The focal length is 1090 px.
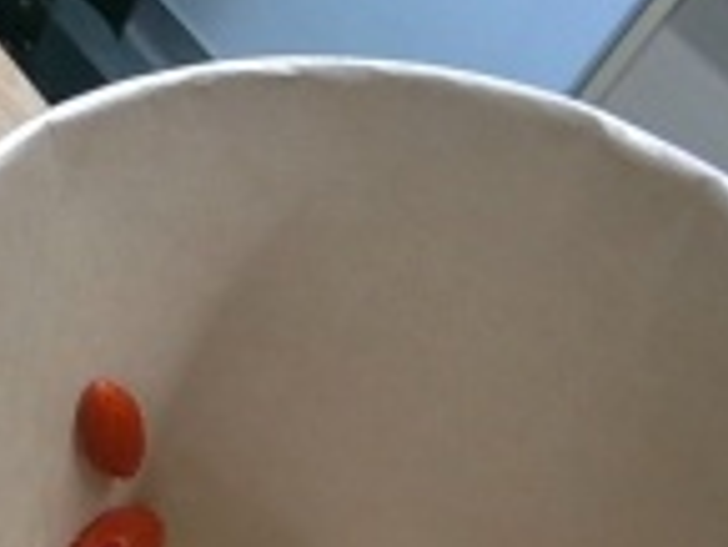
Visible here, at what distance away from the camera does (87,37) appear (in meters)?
1.83

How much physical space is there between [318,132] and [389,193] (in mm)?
11

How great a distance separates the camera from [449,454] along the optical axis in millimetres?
137

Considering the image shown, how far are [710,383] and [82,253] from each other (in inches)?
2.25

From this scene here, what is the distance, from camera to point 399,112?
0.11 m

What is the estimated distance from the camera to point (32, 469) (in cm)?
10.6

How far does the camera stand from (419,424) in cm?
13.7

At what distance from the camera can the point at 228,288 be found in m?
0.12

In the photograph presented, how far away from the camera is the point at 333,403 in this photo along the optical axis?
0.14 metres

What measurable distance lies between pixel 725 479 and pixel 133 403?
0.207ft

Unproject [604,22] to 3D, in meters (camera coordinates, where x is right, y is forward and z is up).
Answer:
(0.300, 1.490, 0.317)

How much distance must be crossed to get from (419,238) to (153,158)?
0.03 meters

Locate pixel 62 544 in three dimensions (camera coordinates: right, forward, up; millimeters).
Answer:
(-35, 120, -31)

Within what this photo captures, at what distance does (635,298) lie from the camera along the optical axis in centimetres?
10.3

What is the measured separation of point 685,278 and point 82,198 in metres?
0.05

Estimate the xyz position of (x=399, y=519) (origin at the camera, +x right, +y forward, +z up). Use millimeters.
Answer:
(5, 150, -34)

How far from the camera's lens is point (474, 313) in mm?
122

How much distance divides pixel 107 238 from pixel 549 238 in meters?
0.04
